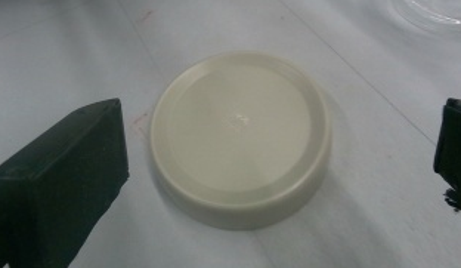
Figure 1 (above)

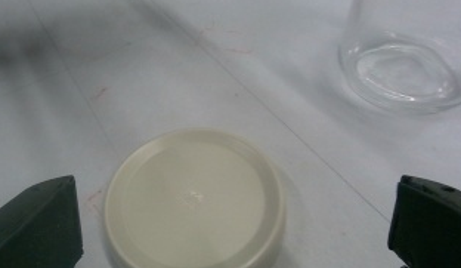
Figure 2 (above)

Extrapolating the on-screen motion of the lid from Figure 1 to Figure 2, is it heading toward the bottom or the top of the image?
the bottom
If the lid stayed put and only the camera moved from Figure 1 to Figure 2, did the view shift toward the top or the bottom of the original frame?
the top
